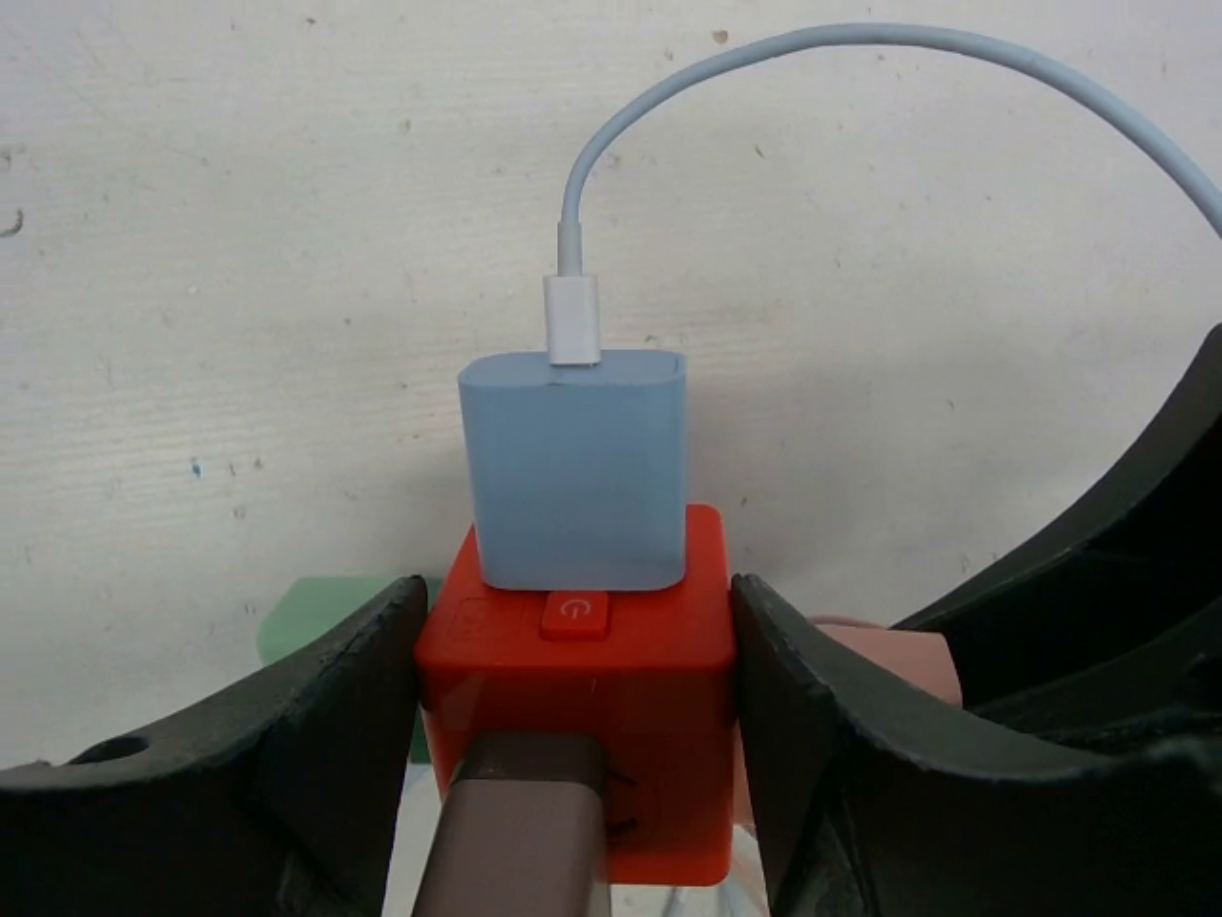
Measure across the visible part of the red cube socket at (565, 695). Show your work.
True span: about 5.4 cm
Edges: (422, 695), (734, 695)
Apparent span = 734 - 422 = 312 px
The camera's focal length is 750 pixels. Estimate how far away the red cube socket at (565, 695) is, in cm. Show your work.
Depth = focal length * true span / apparent span = 750 * 5.4 / 312 = 13.0 cm
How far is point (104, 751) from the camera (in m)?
0.073
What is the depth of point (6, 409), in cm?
22.2
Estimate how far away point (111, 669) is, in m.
0.225
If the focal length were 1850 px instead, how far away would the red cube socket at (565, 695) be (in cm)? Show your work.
Depth = focal length * true span / apparent span = 1850 * 5.4 / 312 = 32.0 cm
